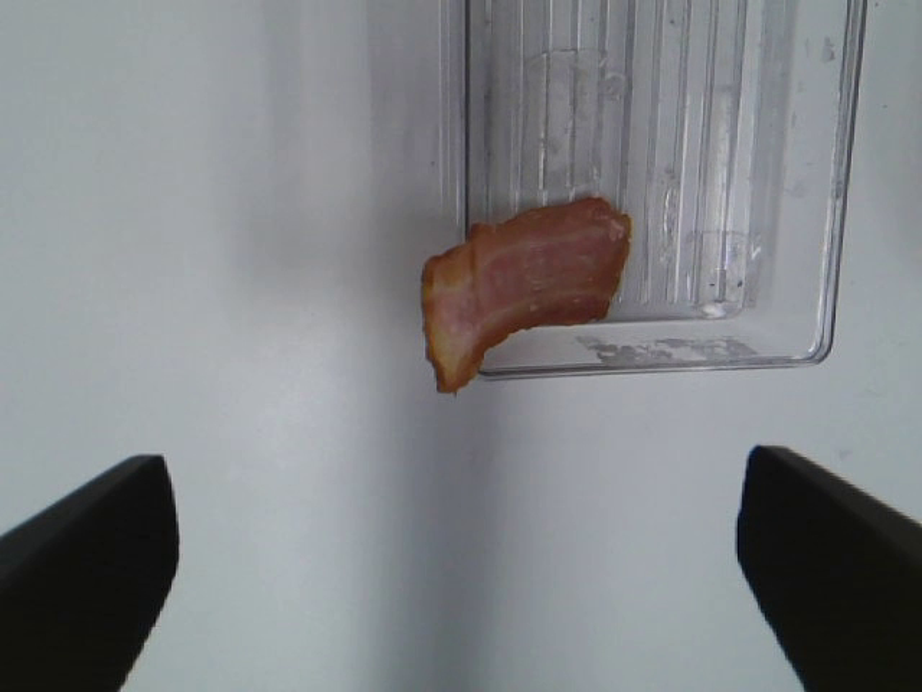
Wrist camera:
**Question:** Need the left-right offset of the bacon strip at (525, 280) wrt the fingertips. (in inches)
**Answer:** Right by 1 in.

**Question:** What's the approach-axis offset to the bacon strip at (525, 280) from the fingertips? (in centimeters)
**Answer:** 16 cm.

